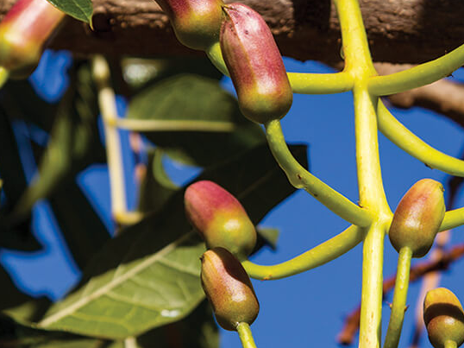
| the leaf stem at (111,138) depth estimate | 43.7 centimetres |
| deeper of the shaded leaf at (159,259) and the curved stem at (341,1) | The shaded leaf |
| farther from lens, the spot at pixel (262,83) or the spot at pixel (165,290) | The spot at pixel (165,290) |
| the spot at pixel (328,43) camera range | 32.7 centimetres |
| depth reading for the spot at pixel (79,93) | 48.4 centimetres |
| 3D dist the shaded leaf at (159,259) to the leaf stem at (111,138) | 10.8 centimetres |
